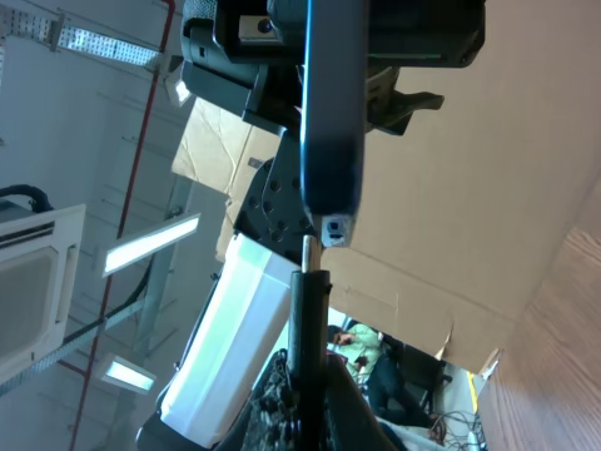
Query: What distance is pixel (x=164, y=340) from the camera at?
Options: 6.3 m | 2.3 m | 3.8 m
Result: 3.8 m
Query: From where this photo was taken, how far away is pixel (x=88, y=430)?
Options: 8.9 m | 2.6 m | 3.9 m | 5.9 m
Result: 3.9 m
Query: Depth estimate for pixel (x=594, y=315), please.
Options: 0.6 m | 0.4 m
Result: 0.6 m
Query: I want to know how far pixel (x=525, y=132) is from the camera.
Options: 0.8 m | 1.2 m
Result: 0.8 m
